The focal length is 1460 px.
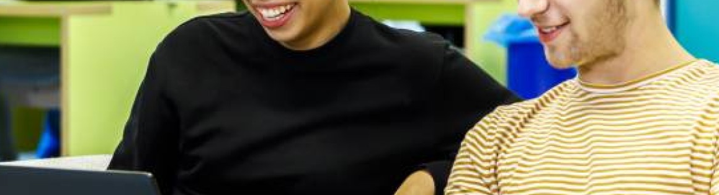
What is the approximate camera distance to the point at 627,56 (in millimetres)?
1467

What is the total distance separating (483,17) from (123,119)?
1.27m

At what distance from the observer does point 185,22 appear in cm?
197

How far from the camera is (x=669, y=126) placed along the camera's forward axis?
1405 mm

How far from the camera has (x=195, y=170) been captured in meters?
1.89

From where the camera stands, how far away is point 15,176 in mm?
1517

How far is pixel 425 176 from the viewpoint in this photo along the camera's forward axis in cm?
173

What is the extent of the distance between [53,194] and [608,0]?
23.4 inches

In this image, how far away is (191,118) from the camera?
1.88 m

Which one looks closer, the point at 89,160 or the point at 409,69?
the point at 409,69

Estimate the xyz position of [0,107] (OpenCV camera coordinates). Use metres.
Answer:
(-1.23, 0.03, 5.05)

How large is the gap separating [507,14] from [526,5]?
2888 mm

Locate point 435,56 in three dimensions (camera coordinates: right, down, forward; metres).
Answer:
(0.10, -0.05, 1.87)

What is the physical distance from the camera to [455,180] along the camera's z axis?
1.60 metres

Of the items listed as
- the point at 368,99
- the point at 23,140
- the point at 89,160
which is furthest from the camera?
the point at 23,140

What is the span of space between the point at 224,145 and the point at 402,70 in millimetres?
244

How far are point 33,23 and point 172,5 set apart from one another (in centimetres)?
56

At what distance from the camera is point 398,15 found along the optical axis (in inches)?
202

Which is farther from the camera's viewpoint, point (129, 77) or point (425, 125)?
point (129, 77)

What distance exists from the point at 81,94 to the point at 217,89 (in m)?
2.94

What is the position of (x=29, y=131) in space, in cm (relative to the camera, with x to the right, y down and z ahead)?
(-132, 14, 590)

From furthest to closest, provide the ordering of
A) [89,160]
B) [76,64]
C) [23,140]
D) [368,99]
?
[23,140], [76,64], [89,160], [368,99]

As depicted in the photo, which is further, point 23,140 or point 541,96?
point 23,140
